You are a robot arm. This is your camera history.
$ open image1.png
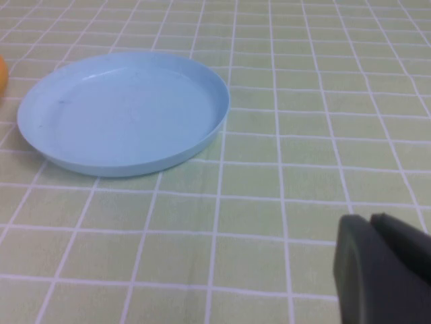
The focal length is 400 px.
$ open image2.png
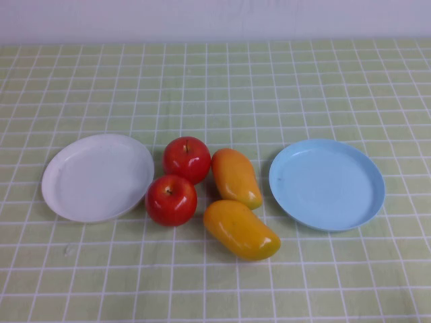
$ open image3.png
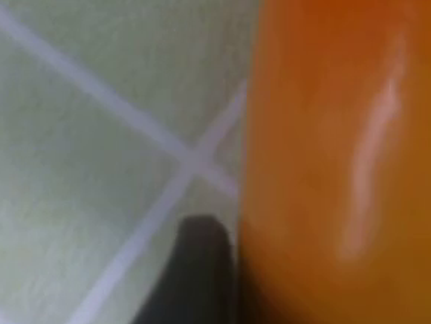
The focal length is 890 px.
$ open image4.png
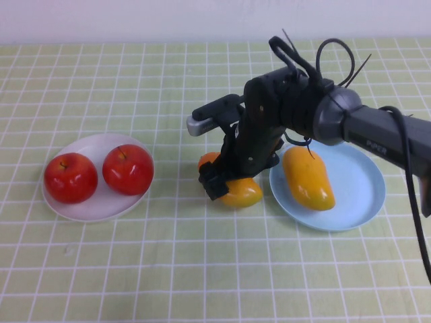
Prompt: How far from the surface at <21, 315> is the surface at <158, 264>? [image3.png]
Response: 2.4cm

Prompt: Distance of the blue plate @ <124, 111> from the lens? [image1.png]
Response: 37.8cm

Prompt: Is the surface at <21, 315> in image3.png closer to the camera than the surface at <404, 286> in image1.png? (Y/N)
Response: N

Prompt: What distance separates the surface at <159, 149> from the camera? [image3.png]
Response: 14.2cm

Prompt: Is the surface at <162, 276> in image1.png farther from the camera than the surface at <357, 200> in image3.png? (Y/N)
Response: Y

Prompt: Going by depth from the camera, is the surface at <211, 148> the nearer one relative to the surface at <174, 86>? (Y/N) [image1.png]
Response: Y

